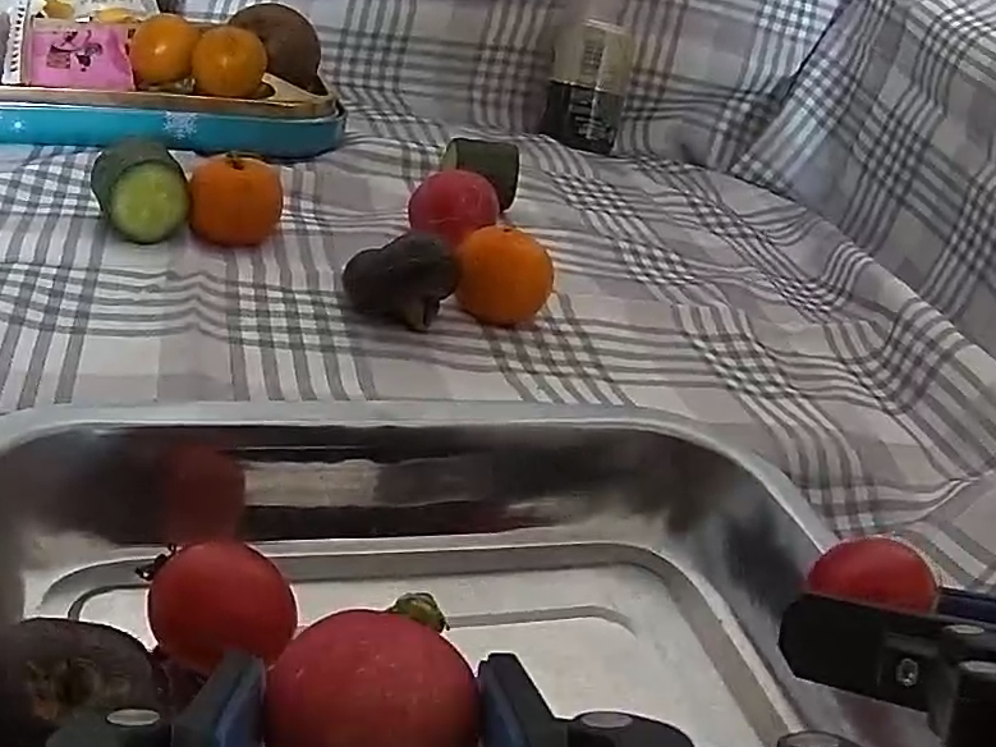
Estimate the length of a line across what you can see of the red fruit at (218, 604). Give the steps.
Actual span ≈ 3.5 cm
Opposite edges: (149, 619), (292, 590)
Span in pixels = √((292 − 149)² + (619 − 590)²) = 146 px
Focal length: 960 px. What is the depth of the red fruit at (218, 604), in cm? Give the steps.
Depth = focal length × actual span / span in pixels = 960 × 3.5 / 146 = 23.0 cm
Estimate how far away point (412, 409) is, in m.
0.287
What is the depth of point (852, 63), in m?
0.593
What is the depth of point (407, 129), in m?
0.570
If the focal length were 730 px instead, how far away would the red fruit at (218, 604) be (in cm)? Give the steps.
Depth = focal length × actual span / span in pixels = 730 × 3.5 / 146 = 17.5 cm
